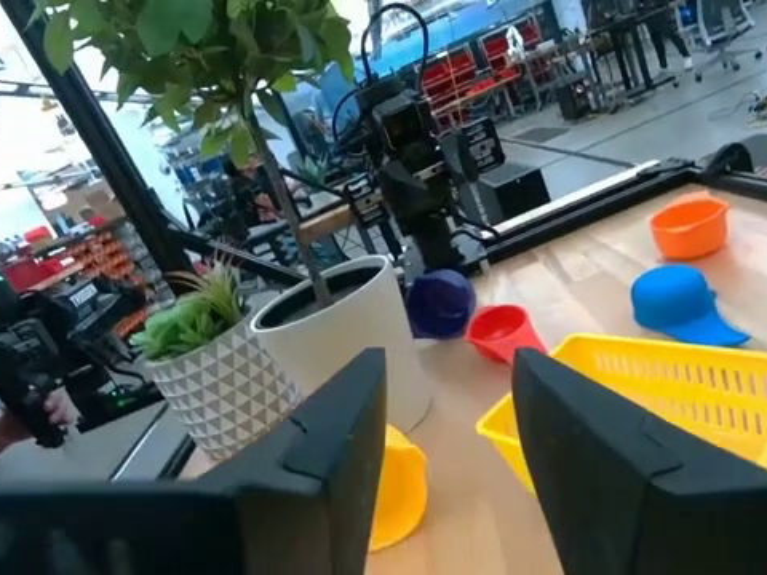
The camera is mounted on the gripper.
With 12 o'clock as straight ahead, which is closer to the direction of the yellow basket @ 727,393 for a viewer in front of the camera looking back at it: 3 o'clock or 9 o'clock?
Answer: 9 o'clock
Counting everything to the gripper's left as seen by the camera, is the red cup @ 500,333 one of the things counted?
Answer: no
